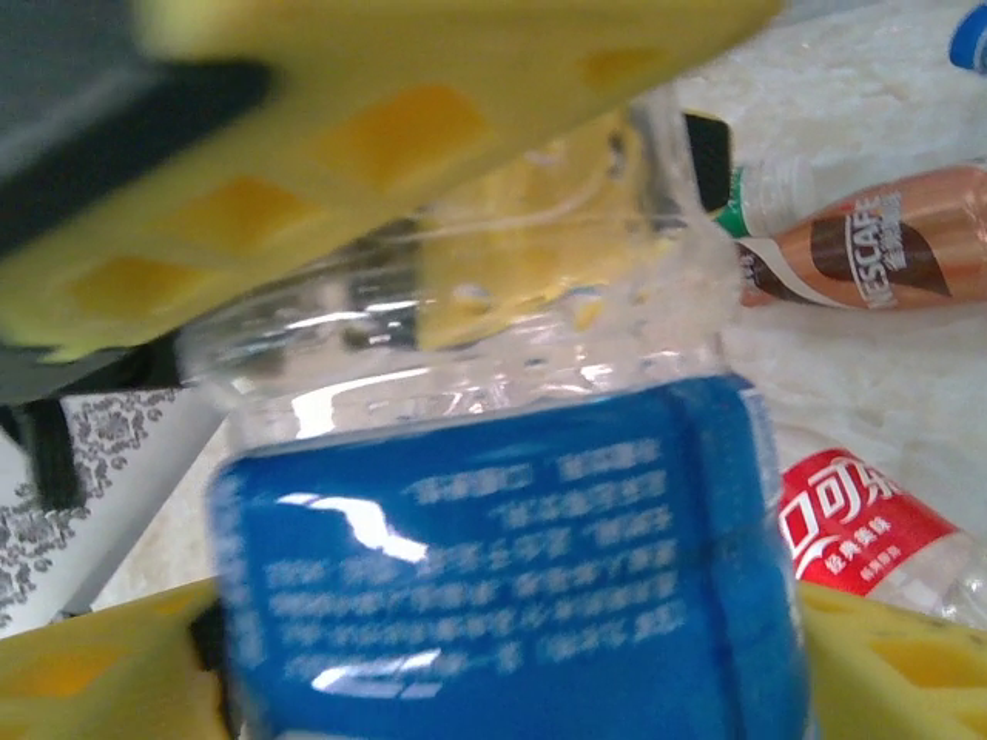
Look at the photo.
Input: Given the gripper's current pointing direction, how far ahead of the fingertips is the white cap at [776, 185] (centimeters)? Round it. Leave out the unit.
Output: 25
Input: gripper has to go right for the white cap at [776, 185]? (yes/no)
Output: Yes
